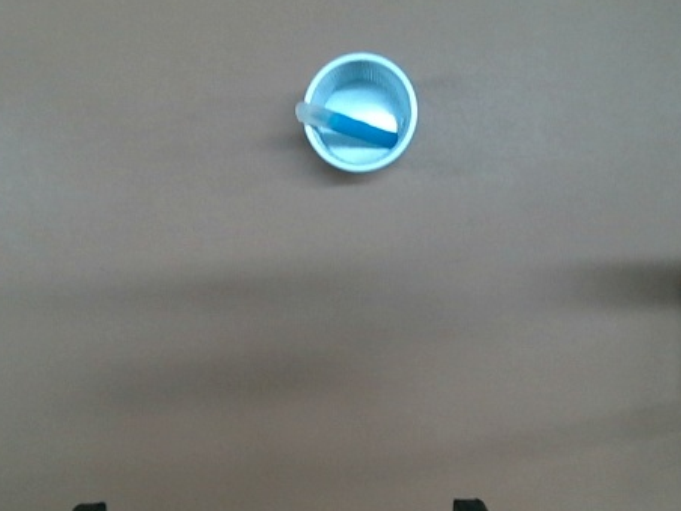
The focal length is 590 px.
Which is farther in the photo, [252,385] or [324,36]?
[252,385]

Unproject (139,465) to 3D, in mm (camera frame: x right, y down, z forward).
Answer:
(-219, 228, 612)

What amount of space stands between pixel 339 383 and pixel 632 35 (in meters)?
0.422

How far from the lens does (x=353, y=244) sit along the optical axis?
0.575 m

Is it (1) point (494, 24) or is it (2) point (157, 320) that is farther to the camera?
(2) point (157, 320)

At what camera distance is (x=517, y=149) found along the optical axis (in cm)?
55.8

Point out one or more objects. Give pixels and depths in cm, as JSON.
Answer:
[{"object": "blue marker", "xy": [359, 125], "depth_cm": 50.2}]

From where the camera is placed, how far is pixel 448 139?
22.03 inches

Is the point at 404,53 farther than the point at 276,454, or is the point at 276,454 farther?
the point at 276,454

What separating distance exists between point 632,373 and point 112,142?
56.1 cm

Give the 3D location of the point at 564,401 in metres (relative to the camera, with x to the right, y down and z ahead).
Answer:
(0.225, 0.147, 0.582)

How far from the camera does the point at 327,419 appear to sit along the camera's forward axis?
59.6 centimetres

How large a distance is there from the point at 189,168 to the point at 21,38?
0.669 feet

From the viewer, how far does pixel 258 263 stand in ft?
1.907

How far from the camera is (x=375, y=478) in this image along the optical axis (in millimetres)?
601

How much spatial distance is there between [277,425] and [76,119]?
36.9 cm

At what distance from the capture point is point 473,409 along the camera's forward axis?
58.8 cm

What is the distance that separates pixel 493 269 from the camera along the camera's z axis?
1.874 feet
